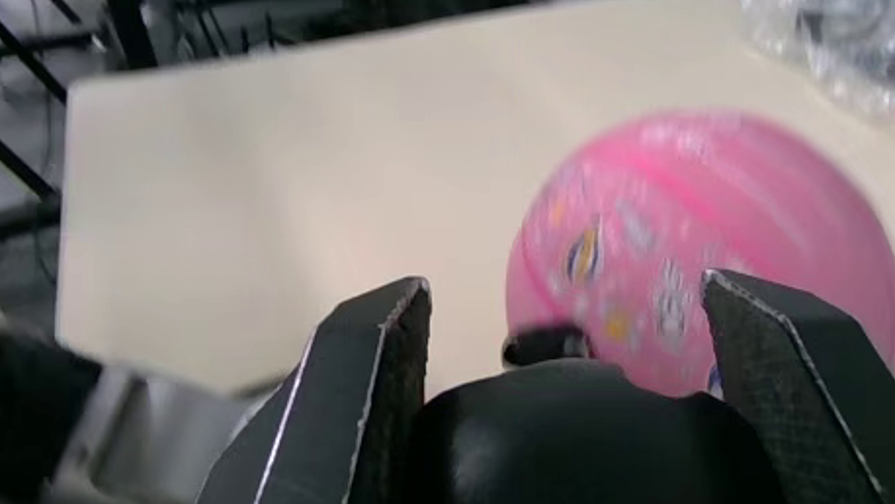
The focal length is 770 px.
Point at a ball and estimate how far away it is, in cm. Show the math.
Location: (671, 198)
Opposite edges: (507, 279), (878, 224)
Apparent span = sqrt((878 - 507)^2 + (279 - 224)^2) = 375 px
Real span ≈ 15.5 cm
Depth = focal length * real span / apparent span = 770 * 15.5 / 375 = 31.8 cm
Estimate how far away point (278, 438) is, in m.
0.066
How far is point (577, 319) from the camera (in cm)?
29.5
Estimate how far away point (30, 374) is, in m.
0.271
